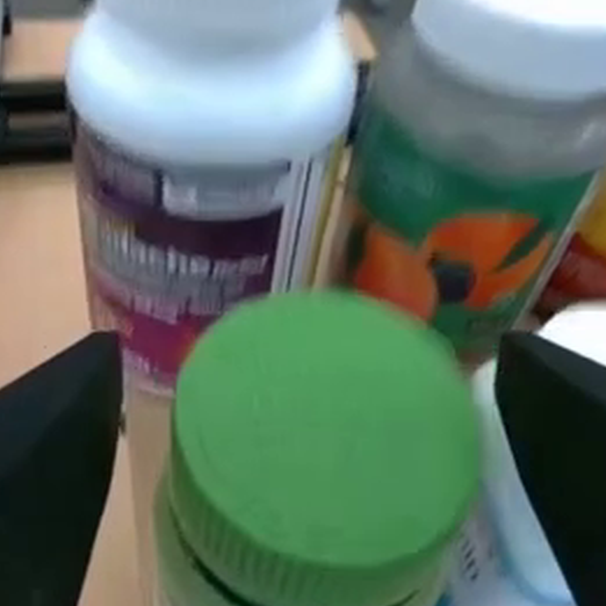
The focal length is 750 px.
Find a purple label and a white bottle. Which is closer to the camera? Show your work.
Purple label: pixel (189, 254), depth: about 16.5 cm
White bottle: pixel (210, 63), depth: about 14.3 cm
Comparison: 14.3 < 16.5
Answer: white bottle
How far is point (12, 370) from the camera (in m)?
0.384
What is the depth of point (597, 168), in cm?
17.1
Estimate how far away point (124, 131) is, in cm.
14.9
